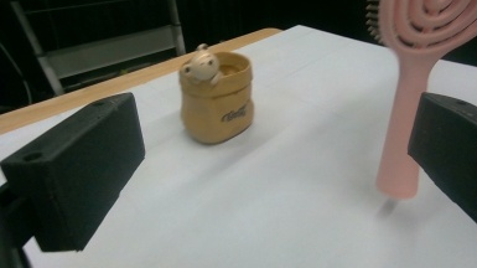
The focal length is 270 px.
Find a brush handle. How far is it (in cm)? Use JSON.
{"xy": [398, 173], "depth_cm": 19.4}
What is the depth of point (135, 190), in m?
0.24
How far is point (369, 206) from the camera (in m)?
0.23
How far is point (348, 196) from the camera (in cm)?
23.9
